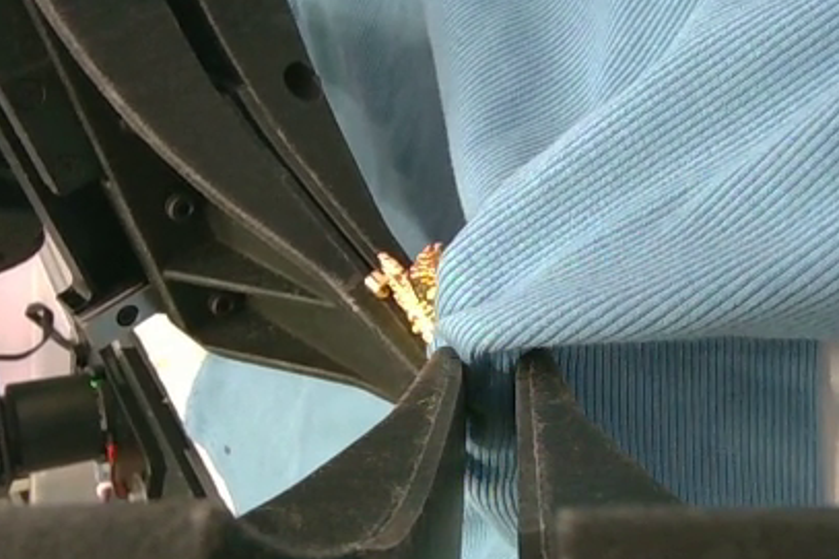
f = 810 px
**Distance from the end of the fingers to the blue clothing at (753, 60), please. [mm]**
About 69 mm.

